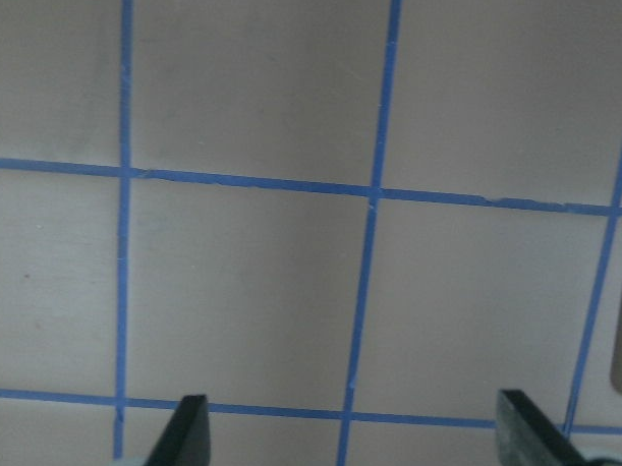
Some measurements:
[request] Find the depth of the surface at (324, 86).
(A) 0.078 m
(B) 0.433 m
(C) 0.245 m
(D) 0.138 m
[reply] B
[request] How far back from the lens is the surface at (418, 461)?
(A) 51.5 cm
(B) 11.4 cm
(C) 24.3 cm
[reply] A
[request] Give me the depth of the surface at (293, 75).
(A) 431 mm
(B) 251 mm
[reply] A
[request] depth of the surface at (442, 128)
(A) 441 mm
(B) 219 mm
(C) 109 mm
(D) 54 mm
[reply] A
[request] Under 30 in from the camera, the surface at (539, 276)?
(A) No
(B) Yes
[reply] B
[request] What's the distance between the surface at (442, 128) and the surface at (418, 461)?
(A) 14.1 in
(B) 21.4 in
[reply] A
